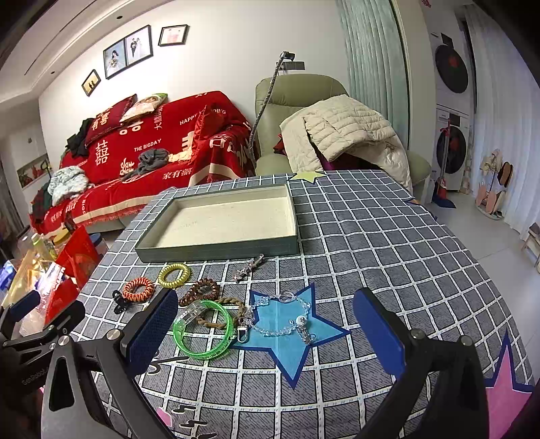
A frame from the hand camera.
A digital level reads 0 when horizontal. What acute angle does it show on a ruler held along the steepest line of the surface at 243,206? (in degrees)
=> 1 deg.
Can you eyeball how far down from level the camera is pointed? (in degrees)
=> 31 deg.
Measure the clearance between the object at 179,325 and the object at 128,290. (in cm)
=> 8.4 cm.
